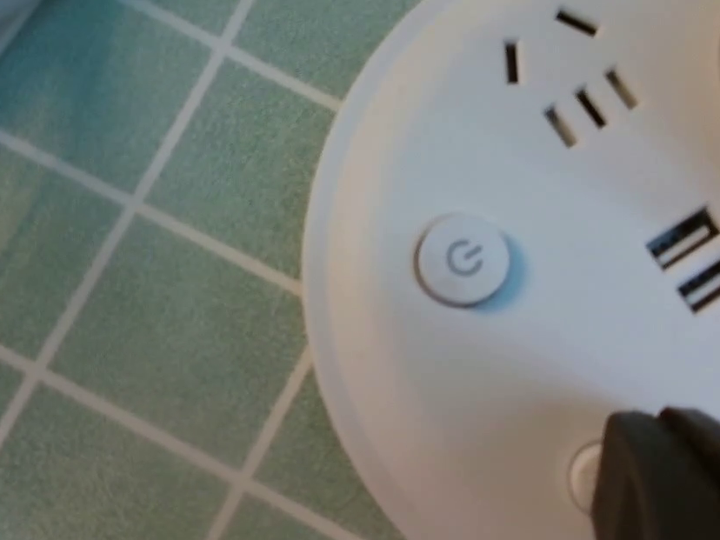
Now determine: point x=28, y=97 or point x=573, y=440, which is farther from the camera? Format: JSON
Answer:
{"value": "point x=28, y=97"}
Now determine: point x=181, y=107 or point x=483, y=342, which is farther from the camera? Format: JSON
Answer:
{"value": "point x=181, y=107"}
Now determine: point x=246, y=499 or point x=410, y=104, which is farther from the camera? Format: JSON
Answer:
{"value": "point x=246, y=499"}
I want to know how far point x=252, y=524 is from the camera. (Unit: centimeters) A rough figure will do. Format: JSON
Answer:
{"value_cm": 15}
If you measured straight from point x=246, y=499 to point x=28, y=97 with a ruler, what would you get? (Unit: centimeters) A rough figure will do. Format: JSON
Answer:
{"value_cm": 9}
